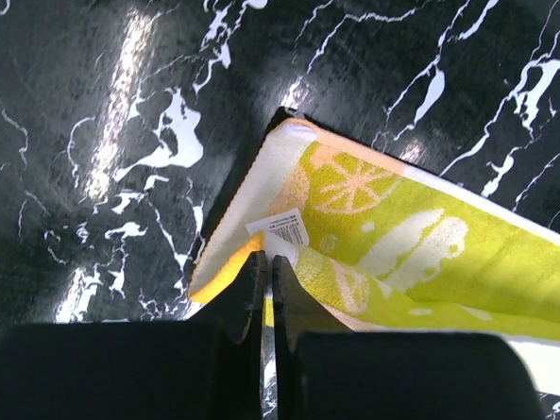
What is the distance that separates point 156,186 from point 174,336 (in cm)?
17.3

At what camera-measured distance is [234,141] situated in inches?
7.41

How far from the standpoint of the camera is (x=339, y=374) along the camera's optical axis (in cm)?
3.1

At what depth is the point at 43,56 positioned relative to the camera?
0.159 meters

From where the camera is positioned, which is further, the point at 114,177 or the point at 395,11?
the point at 114,177

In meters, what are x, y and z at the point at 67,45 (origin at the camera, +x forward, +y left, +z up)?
(0.158, 0.092, 0.071)

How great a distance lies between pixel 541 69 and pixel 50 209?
0.876 feet

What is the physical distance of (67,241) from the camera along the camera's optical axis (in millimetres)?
204

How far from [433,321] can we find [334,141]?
0.425ft

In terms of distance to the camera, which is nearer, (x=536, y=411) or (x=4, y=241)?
(x=536, y=411)

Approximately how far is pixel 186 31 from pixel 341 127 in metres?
0.087

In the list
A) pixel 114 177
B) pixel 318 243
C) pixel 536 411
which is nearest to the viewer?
pixel 536 411

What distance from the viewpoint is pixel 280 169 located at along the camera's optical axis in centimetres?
19.5

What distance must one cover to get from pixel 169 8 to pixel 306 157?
0.302ft

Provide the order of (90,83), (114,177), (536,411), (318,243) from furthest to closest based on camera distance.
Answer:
(318,243) > (114,177) > (90,83) > (536,411)

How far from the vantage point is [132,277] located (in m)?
0.222

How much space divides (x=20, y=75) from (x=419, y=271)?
0.241 metres

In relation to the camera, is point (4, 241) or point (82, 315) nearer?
point (4, 241)

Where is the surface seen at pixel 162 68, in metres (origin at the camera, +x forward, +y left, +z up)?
(0.167, 0.053, 0.065)

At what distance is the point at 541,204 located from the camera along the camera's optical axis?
9.17 inches

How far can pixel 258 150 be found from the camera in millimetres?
192

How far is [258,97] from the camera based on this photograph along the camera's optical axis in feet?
0.587

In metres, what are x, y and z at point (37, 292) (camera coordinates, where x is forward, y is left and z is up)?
(0.219, 0.148, -0.050)
